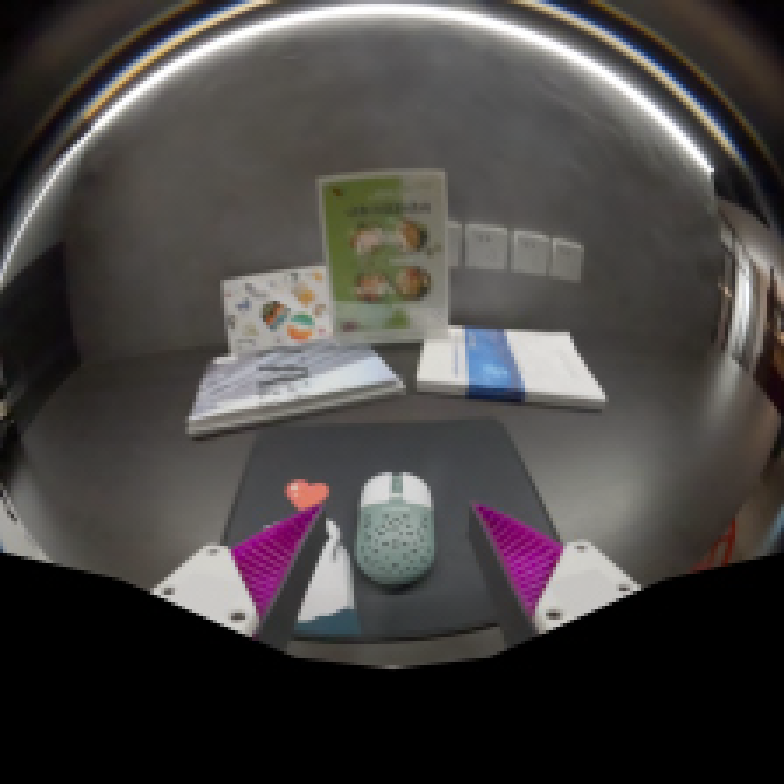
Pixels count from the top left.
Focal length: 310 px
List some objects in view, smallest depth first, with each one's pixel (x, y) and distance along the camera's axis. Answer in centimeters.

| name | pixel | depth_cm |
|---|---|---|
| green and white computer mouse | [393, 544] | 19.2 |
| black mouse pad | [467, 463] | 30.9 |
| gray magazine | [232, 393] | 40.4 |
| white book with blue band | [512, 365] | 45.9 |
| white wall socket | [484, 246] | 54.4 |
| white card with stickers | [281, 306] | 54.5 |
| white wall socket | [530, 253] | 55.2 |
| white wall socket | [568, 257] | 55.4 |

